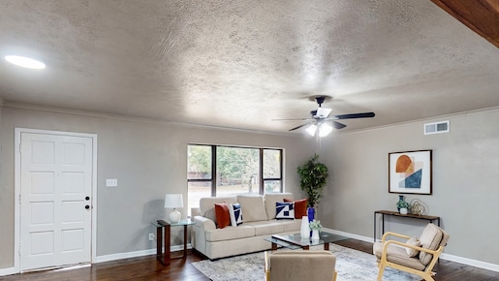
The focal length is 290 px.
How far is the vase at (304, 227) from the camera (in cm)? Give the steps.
Opposite edges: (305, 215), (305, 239)
Physical size: about 36.2 cm
Size in pixels = 239 - 215 = 24 px
Distance from the camera = focal length * physical size / size in pixels = 290 * 36.2 / 24 = 437.4 cm
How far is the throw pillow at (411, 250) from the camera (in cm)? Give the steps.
Opposite edges: (412, 237), (412, 257)
Physical size: about 26.2 cm
Size in pixels = 257 - 237 = 20 px
Distance from the camera = focal length * physical size / size in pixels = 290 * 26.2 / 20 = 379.9 cm
